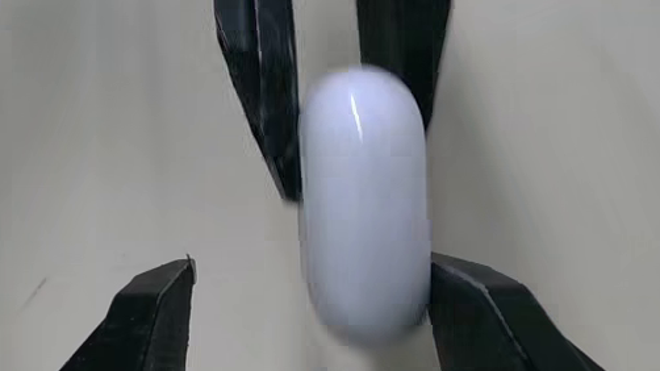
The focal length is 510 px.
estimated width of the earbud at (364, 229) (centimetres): 2.2
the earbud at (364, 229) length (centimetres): 4.9
